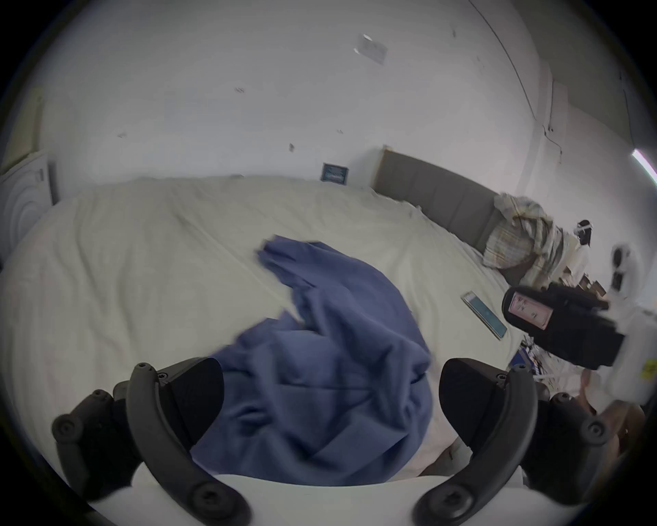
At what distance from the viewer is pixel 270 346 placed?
20.8 cm

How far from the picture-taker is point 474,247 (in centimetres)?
66.3

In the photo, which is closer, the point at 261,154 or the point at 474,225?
the point at 474,225

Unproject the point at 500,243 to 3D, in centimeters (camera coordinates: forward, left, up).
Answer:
(54.1, -63.6, 7.4)

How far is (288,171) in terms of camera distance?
103.6cm

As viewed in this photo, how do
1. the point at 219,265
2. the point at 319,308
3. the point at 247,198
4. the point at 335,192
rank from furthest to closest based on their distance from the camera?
1. the point at 335,192
2. the point at 247,198
3. the point at 219,265
4. the point at 319,308

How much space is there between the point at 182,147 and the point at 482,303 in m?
1.394

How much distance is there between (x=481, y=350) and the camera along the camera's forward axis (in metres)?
0.308

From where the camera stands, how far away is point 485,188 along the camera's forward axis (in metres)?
0.599

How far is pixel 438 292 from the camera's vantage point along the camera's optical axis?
0.432 metres

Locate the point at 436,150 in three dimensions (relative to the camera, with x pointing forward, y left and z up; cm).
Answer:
(134.5, -92.9, 98.3)

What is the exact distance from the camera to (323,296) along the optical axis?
293 mm

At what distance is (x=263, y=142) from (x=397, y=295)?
997 mm

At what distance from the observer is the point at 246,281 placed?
31.2cm

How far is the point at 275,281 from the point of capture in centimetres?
33.1

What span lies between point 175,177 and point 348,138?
1024mm

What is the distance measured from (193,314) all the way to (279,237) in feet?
0.840

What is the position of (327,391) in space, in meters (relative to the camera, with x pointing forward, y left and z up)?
(0.189, 0.001, -0.144)

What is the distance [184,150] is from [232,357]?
3.437 feet

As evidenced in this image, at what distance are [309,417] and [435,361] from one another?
227 mm

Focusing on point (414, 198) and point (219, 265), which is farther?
point (414, 198)

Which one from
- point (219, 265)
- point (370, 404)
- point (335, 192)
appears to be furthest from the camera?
point (335, 192)

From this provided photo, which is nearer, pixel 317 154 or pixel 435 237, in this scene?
pixel 435 237
